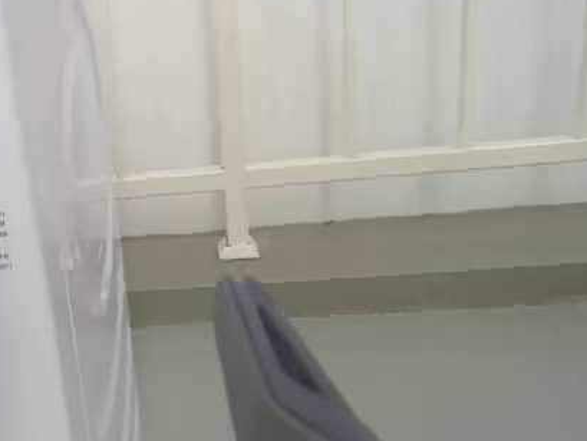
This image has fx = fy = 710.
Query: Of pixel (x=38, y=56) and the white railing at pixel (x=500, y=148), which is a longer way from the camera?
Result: white railing at pixel (x=500, y=148)
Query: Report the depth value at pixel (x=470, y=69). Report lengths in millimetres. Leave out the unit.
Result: 1287
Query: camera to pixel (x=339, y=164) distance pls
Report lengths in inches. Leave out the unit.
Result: 50.5
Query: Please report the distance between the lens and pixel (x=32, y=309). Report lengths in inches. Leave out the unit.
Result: 15.8
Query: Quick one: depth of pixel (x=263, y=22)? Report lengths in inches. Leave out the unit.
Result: 48.3
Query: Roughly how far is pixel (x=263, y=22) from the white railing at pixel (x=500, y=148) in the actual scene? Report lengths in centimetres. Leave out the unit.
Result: 43.7
